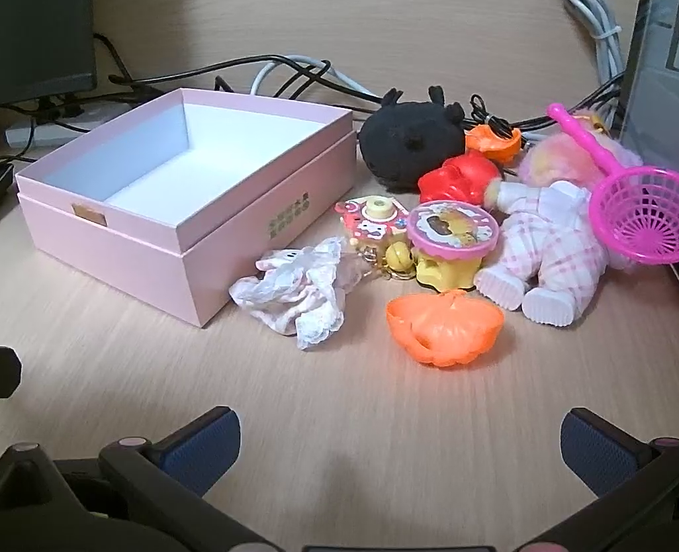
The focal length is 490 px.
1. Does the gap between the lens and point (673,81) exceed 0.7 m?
no
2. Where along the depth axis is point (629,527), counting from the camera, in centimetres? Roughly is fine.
It's roughly 6 cm from the lens.
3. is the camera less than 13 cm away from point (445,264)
no
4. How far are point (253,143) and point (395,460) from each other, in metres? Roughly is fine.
Best guess: 0.32 m.
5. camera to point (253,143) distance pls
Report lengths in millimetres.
Looks like 432 mm.
